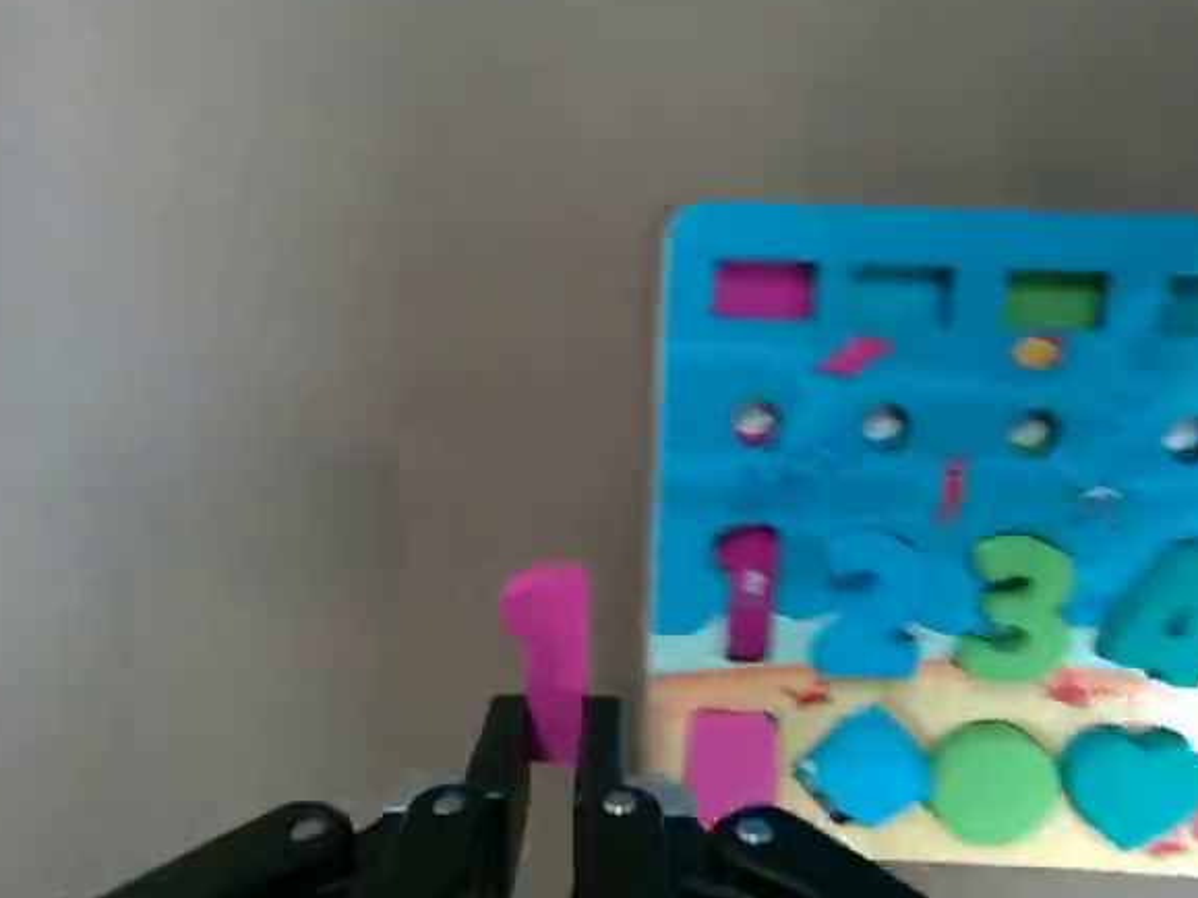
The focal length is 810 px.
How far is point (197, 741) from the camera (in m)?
0.23
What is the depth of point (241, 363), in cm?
21.0
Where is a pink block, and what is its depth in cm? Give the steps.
Location: (733, 747)
Edge pixels: (685, 767), (779, 767)
Size in pixels = 779 - 685 = 94 px
Real size ≈ 2.6 cm
Depth = focal length * real size / size in pixels = 810 * 2.6 / 94 = 22.4 cm
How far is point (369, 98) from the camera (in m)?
0.20
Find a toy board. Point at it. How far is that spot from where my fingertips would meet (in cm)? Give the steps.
Where the fingertips would meet: at (559, 741), depth ≈ 15.6 cm
Toy board: at (954, 592), depth ≈ 21.0 cm
Ahead = object depth - fingertip depth = 21.0 - 15.6 = 5.4 cm
Right of the fingertips ≈ 10.1 cm
Down from the fingertips ≈ -2.1 cm
Straight-line distance = sqrt(ahead^2 + right^2 + down^2) = sqrt(5.4^2 + 10.1^2 + (-2.1)^2) = 11.6 cm
